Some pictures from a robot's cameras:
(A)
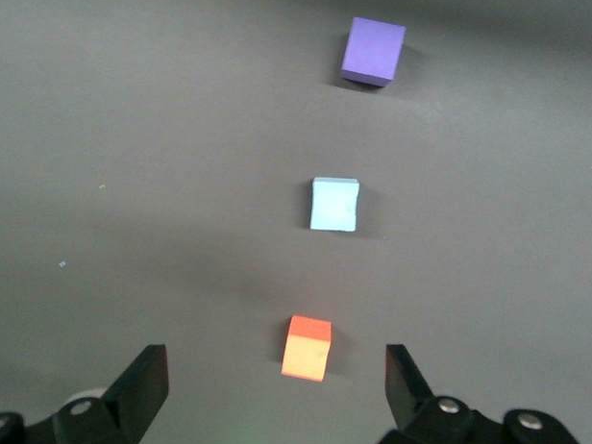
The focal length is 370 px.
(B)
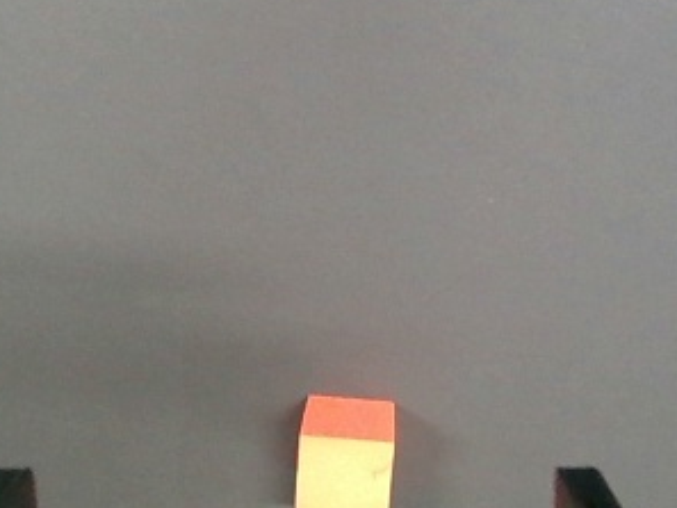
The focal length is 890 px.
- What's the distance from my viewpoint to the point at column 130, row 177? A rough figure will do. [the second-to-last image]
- 56 centimetres
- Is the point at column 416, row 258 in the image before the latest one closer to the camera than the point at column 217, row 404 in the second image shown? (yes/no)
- Yes
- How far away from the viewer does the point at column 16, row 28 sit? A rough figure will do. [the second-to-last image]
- 53 centimetres
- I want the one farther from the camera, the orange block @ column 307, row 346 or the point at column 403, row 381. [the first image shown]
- The orange block @ column 307, row 346
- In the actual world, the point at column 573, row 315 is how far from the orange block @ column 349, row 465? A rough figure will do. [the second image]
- 18 centimetres
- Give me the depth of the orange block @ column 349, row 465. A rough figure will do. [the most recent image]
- 57 centimetres
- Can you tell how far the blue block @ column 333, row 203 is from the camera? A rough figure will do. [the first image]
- 49 centimetres
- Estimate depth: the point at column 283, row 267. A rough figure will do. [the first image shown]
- 56 centimetres
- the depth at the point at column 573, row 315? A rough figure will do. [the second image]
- 60 centimetres
